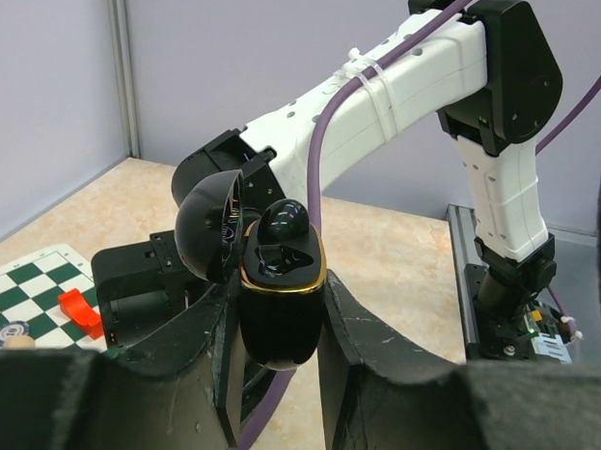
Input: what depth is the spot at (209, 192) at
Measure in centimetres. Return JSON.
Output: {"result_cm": 13.6}
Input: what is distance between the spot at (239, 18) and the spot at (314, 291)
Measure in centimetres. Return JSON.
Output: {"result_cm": 80.7}
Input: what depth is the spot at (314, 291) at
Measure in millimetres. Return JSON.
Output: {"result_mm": 105}
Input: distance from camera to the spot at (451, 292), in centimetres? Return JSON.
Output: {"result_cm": 65.2}
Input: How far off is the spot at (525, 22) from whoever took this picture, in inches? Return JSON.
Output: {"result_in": 11.5}
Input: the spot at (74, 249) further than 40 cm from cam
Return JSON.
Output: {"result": true}
